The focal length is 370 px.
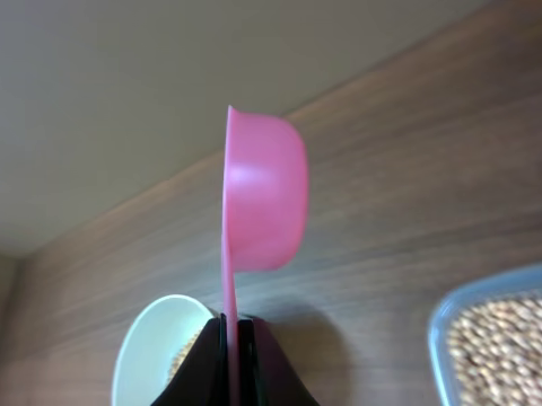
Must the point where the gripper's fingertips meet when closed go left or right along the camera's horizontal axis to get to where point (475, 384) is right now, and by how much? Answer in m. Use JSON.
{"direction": "right", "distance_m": 0.134}

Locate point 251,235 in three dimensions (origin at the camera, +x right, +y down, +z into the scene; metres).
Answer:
(-0.008, 0.012, 0.135)

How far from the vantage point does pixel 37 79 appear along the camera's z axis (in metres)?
0.43

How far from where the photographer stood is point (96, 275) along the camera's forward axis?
68.0 centimetres

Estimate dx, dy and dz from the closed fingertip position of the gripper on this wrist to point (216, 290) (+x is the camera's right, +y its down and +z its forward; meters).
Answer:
(-0.065, 0.082, 0.389)

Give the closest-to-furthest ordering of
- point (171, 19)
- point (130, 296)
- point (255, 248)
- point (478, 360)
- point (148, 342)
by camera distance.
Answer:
point (255, 248), point (478, 360), point (171, 19), point (148, 342), point (130, 296)

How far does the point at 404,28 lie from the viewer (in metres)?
0.42

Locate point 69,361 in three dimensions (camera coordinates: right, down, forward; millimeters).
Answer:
(-369, 291, 635)

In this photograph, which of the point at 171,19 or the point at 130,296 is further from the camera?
the point at 130,296

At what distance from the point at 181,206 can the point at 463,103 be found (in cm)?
41.5

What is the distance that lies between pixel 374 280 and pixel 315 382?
11.7cm

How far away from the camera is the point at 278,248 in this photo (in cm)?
14.3

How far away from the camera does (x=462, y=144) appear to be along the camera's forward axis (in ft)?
1.19

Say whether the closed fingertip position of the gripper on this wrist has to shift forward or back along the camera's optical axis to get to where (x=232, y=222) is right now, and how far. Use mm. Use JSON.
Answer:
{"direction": "forward", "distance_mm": 37}

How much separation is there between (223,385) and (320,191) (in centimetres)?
38.1

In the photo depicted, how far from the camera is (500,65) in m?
0.37

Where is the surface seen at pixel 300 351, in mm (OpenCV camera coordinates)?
(30, 154, 384)

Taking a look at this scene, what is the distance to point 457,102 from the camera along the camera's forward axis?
38.0 centimetres

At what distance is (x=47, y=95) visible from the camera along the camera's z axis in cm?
45.2

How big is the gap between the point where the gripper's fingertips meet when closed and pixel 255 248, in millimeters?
48

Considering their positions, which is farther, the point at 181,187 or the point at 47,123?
the point at 181,187

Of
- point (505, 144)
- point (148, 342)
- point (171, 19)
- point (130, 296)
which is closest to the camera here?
point (505, 144)

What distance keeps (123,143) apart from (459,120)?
45.1cm

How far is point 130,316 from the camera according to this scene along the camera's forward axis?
57.4 cm

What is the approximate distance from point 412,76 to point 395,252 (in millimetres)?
200

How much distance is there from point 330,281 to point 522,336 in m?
0.18

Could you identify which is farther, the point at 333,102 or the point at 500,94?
the point at 333,102
